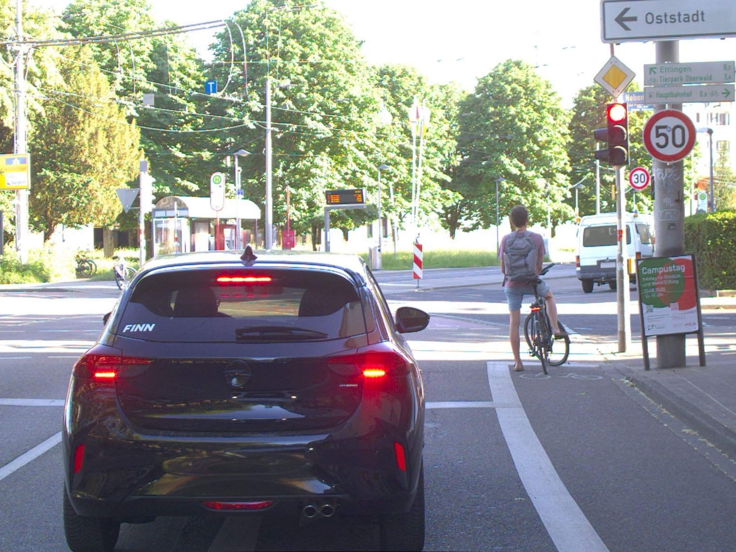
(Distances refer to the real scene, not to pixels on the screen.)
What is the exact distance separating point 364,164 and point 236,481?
239 ft

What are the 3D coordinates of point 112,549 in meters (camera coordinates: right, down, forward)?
(-1.19, 1.27, 7.36)

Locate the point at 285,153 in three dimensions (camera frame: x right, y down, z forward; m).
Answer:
(-3.44, -5.10, 66.21)

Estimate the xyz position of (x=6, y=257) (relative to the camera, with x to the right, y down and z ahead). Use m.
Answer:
(-12.80, -0.64, 55.66)

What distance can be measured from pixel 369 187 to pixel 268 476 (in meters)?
70.4

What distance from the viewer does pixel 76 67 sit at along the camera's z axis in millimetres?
63297

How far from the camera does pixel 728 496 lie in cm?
937

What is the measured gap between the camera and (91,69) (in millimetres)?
63260

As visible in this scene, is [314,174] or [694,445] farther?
[314,174]

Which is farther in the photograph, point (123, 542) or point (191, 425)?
point (123, 542)

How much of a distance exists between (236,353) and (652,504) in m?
3.24

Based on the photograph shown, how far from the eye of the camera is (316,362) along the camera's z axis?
699 centimetres

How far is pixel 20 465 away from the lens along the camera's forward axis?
10612 mm

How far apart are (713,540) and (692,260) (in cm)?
3085

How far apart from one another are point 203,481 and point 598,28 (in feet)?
38.1

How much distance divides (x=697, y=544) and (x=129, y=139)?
2242 inches

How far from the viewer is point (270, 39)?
7428cm

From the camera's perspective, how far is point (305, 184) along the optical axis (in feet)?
250

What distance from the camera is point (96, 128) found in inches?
2459

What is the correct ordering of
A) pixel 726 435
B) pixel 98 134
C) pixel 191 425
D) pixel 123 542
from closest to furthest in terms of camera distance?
pixel 191 425, pixel 123 542, pixel 726 435, pixel 98 134

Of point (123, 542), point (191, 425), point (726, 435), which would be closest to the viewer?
point (191, 425)

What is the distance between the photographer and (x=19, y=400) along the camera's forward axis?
14.4 metres
